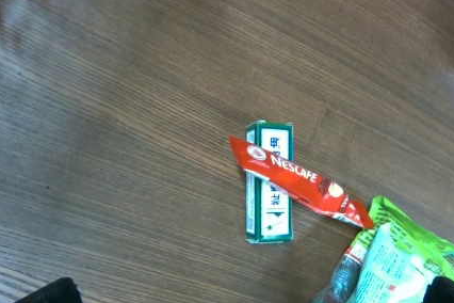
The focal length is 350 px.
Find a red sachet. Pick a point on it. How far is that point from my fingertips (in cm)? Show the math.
Where the fingertips would meet: pixel (251, 296), depth ~ 9.5 cm
Red sachet: pixel (309, 188), depth ~ 28.3 cm
Forward = object depth - fingertip depth = 28.3 - 9.5 = 18.8 cm
Right of the fingertips ~ 4.5 cm
Down from the fingertips ~ -2.2 cm
Total distance = sqrt(forward**2 + right**2 + down**2) = sqrt(18.8**2 + 4.5**2 + (-2.2)**2) = 19.5 cm
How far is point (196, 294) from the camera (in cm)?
28.0
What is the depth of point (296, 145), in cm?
31.4
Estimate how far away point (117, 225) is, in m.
0.262
